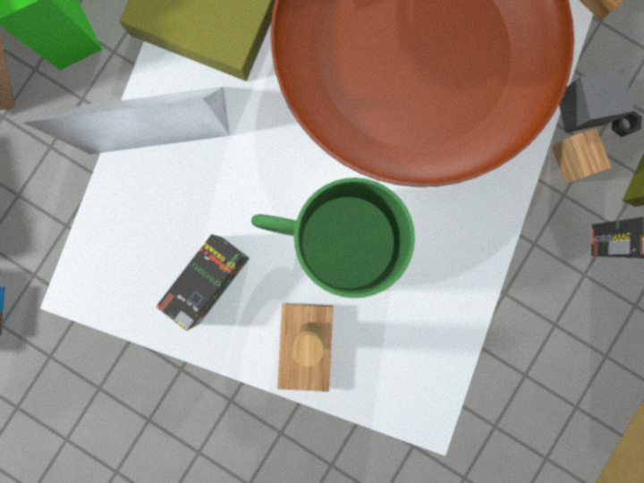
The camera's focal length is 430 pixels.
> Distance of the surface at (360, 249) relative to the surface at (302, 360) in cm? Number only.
11.7
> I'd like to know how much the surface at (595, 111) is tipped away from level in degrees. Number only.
0
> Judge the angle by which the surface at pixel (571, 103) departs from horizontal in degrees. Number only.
90
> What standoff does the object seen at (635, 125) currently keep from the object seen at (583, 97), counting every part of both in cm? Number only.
0.6
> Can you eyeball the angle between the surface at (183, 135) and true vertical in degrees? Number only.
0
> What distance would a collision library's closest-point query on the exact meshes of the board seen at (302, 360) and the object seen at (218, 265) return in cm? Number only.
4.6
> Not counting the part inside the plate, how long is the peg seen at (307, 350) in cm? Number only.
6.5
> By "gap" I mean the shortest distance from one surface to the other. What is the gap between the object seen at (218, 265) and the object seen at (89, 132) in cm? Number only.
8.7
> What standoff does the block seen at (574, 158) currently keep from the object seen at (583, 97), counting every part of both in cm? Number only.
0.6
